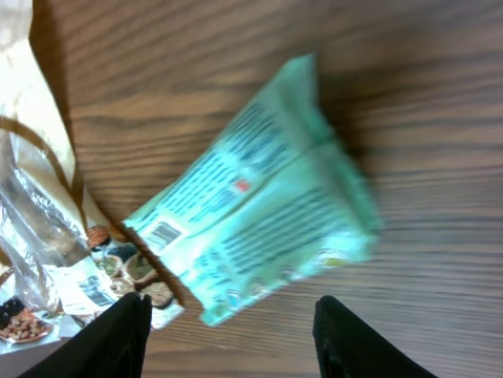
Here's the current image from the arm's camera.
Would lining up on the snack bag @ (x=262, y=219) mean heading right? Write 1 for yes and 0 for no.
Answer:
1
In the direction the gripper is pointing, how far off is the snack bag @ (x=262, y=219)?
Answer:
Roughly 1.8 inches
